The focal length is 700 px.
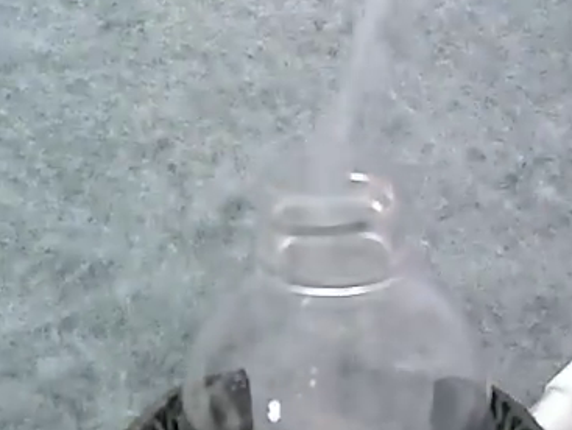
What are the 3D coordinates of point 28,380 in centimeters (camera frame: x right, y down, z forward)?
(-7.8, 5.1, 22.5)

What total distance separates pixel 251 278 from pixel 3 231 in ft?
0.285

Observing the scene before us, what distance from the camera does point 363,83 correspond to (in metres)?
0.294

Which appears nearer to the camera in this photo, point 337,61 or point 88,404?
point 88,404

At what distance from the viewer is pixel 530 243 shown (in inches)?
10.08

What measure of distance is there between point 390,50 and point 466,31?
3.8 centimetres

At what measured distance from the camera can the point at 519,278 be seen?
0.248m

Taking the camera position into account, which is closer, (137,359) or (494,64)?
(137,359)

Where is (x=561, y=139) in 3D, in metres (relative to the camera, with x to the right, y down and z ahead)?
(0.114, -0.032, 0.283)

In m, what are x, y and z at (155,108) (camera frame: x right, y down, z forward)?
(-0.049, -0.040, 0.282)

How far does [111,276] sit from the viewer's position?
0.244m

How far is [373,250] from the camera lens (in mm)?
227

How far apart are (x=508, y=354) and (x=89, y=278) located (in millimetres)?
144

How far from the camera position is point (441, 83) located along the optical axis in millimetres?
296

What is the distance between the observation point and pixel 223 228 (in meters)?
0.253

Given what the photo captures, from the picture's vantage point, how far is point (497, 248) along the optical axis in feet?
0.834

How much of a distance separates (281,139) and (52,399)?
123 mm

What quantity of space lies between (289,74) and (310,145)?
38 mm

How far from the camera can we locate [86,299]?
239 mm

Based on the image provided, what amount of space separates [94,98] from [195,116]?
1.50 inches
